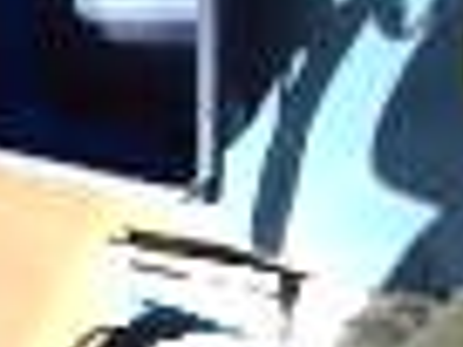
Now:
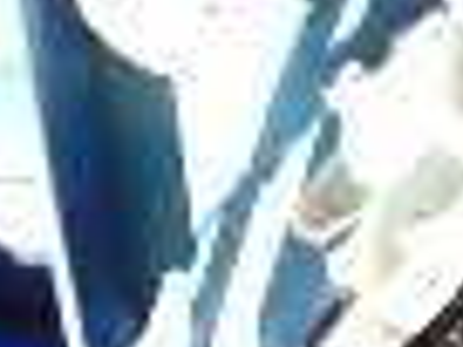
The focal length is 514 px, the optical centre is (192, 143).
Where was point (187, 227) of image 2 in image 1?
[323, 8]
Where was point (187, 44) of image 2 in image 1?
out of view
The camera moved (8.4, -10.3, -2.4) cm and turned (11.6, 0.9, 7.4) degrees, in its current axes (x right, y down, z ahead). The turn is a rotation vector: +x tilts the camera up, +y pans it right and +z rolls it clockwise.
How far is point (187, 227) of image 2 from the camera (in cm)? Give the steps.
Same point in image 1: (323, 8)
Lens distortion: too large to triangulate
Depth ≈ 39.7 cm
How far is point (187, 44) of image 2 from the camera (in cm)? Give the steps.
Same point in image 1: out of view, so can't triangulate
Depth ≈ 27.7 cm
